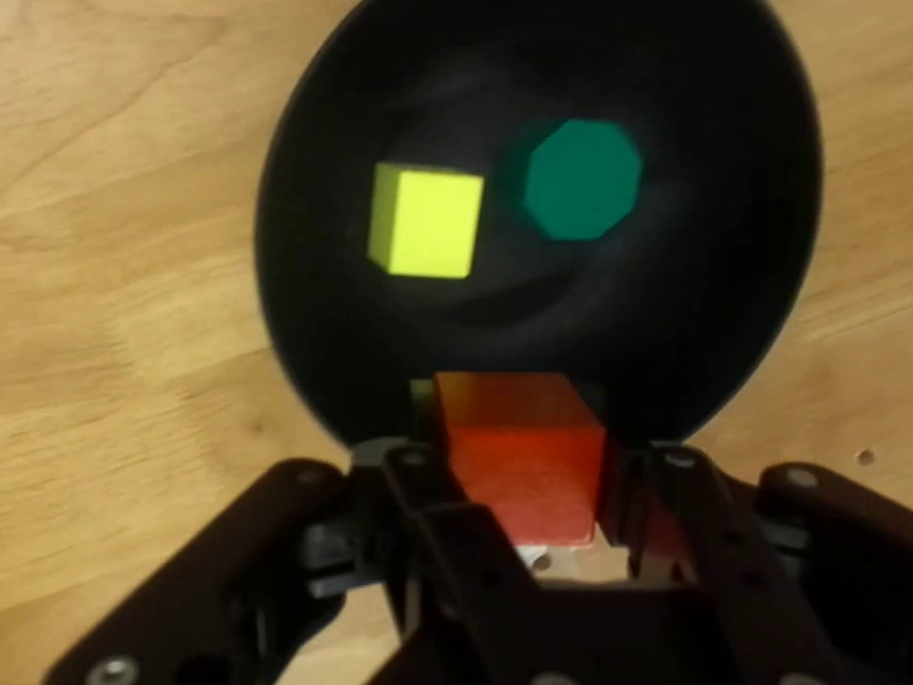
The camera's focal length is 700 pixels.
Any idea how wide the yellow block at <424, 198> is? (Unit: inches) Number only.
1.5
